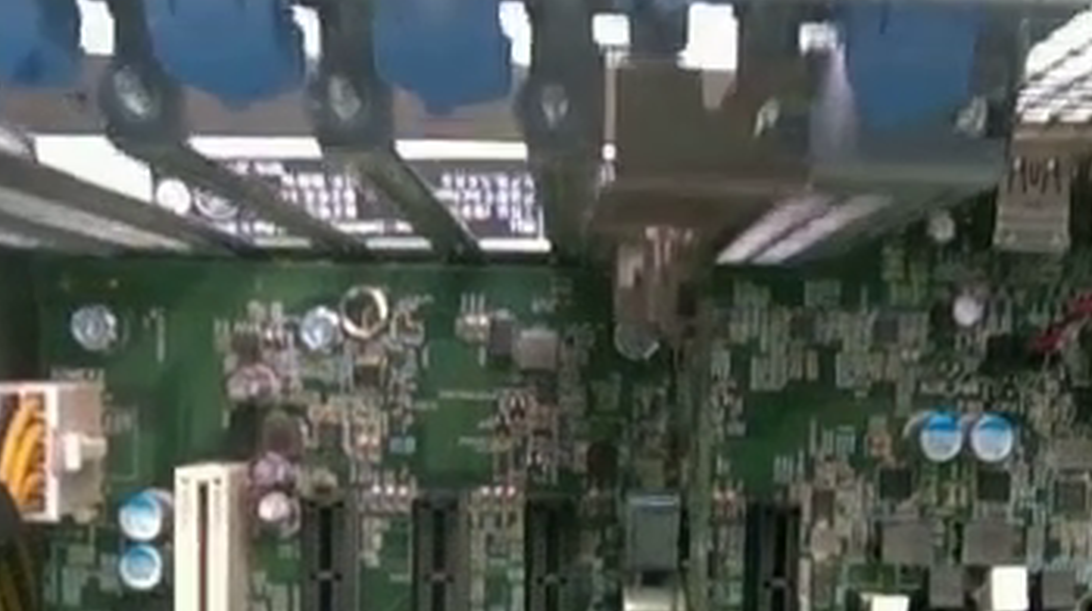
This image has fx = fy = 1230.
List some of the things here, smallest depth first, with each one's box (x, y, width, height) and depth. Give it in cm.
1. blue plastic clip: [836, 0, 150, 137], 11.0 cm
2. blue capacitor: [911, 408, 53, 56], 22.3 cm
3. blue capacitor: [967, 411, 50, 53], 22.3 cm

